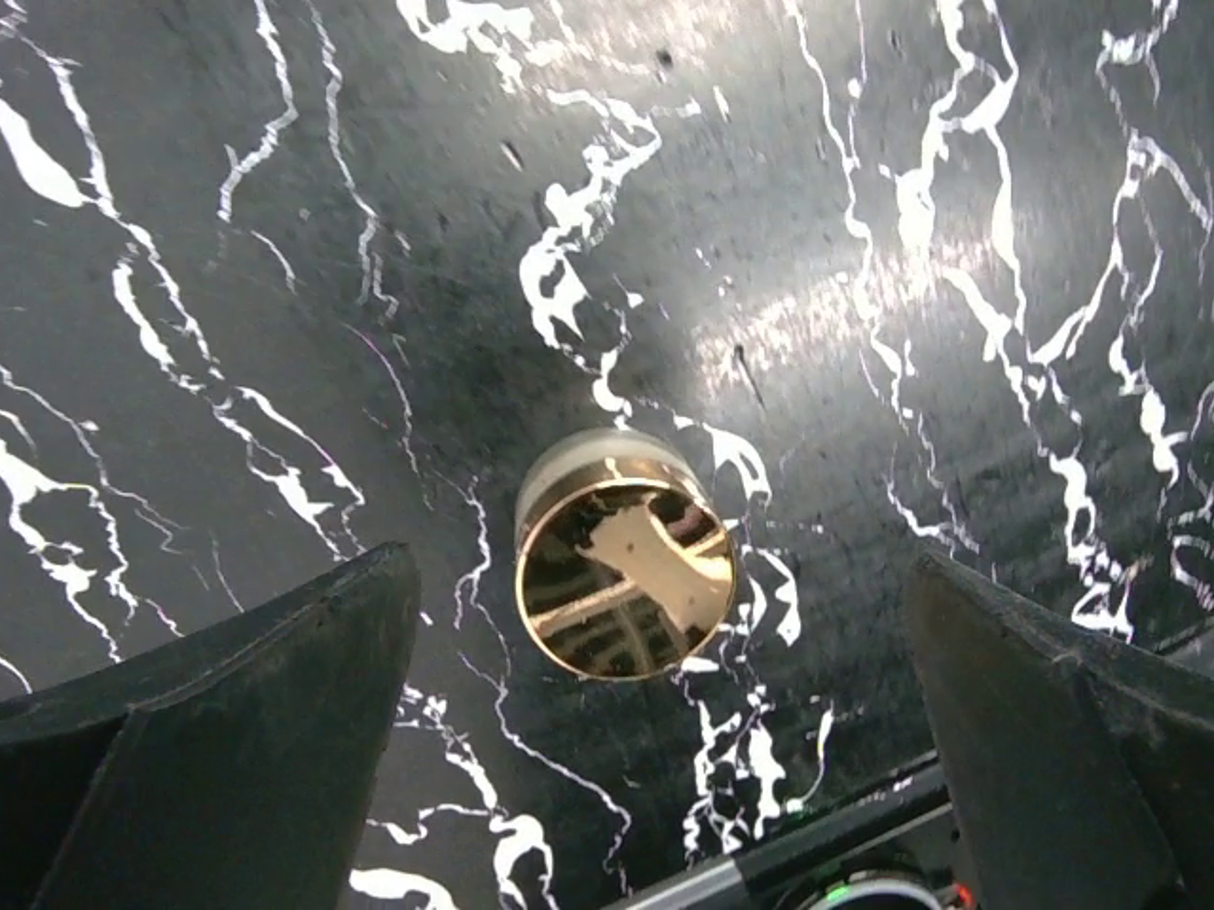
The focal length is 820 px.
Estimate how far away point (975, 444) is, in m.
0.261
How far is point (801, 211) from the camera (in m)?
0.229
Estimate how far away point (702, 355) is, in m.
0.237
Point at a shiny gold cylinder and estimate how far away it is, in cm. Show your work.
Pixel: (623, 548)
Opposite edges: (516, 554), (733, 554)
Span in the image = 733 - 516 = 217 px
Actual span ≈ 5.3 cm
Depth = focal length * actual span / span in the image = 820 * 5.3 / 217 = 20.0 cm
